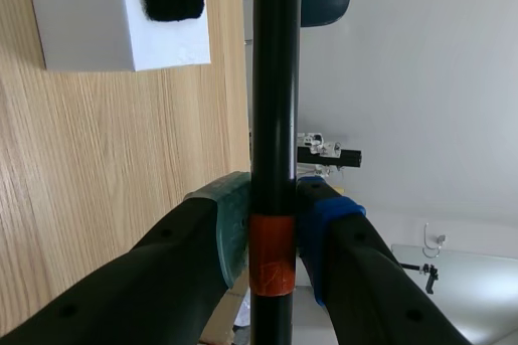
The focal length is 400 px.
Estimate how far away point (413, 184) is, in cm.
218.1
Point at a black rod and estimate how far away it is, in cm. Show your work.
Location: (277, 71)
Edge pixels: (251, 180), (295, 181)
Size in the image = √((295 − 251)² + (181 − 180)²) = 44 px
Physical size ≈ 1.3 cm
Distance from the camera = focal length × physical size ÷ size in the image = 400 × 1.3 ÷ 44 = 11.8 cm
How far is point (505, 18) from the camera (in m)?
1.27
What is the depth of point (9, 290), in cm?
28.2
